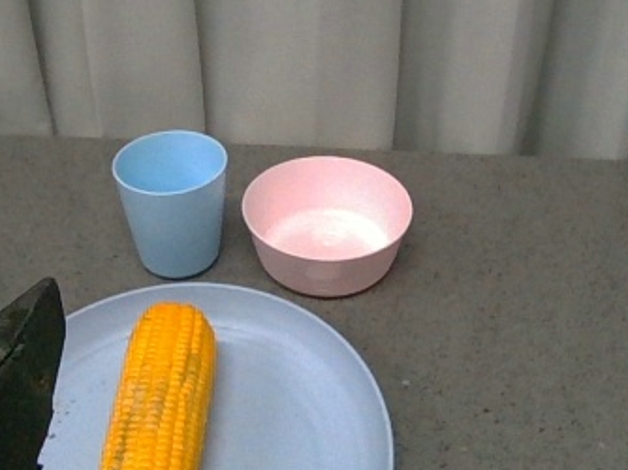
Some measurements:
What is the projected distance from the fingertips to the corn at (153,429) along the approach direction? About 167 millimetres.
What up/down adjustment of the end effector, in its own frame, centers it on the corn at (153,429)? 241 millimetres down.
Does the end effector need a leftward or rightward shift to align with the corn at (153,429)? Left.
